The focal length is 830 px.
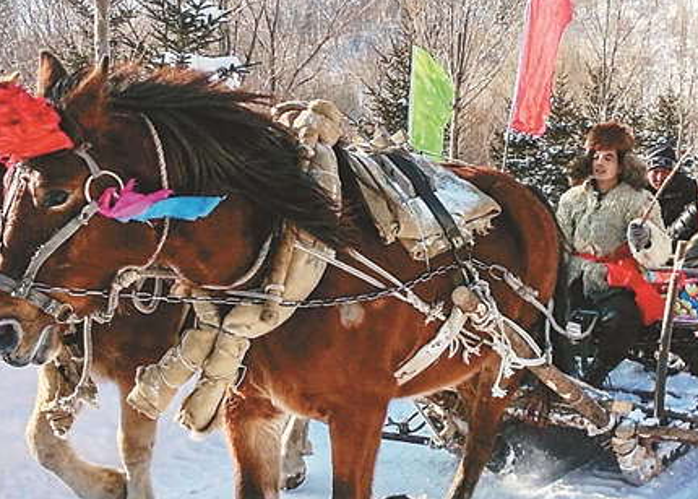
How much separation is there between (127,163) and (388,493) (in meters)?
2.76

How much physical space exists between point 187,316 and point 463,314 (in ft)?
3.70

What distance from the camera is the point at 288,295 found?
9.57ft

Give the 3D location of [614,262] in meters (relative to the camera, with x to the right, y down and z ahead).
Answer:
(1.69, 0.08, 5.20)

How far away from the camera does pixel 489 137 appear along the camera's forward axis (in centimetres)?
2233

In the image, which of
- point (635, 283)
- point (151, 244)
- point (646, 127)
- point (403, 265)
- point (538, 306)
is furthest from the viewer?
point (646, 127)

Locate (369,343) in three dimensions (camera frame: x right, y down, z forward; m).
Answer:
(0.08, 0.35, 3.12)

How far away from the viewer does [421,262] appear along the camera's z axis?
341cm

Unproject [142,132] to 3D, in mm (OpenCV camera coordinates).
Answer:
(-670, -380, 2752)

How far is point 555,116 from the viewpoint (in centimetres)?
1776

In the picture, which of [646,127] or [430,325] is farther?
[646,127]

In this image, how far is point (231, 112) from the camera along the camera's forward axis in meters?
2.89

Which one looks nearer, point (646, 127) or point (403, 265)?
point (403, 265)

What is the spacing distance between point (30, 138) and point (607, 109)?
16.4 meters

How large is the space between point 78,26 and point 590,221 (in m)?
11.9

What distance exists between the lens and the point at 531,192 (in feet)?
15.2

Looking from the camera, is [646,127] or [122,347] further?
[646,127]

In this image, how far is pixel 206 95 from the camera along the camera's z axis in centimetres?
289

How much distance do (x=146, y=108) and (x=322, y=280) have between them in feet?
2.82

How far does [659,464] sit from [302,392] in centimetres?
263

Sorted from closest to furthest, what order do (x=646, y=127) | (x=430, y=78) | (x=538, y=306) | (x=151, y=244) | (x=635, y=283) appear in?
(x=151, y=244), (x=538, y=306), (x=635, y=283), (x=430, y=78), (x=646, y=127)

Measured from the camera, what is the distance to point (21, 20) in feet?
62.3

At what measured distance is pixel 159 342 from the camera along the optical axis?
3709 millimetres
